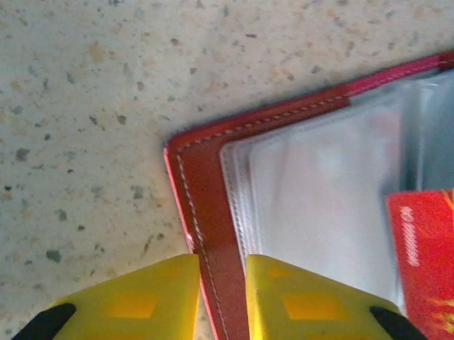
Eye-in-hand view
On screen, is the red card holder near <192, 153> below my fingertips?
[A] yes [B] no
B
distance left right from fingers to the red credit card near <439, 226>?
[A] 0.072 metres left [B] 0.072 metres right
B
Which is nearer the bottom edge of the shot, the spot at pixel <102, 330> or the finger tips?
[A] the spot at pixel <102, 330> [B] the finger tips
A
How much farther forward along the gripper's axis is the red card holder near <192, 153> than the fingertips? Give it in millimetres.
14 millimetres
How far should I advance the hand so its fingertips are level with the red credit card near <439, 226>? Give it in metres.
0.019 metres
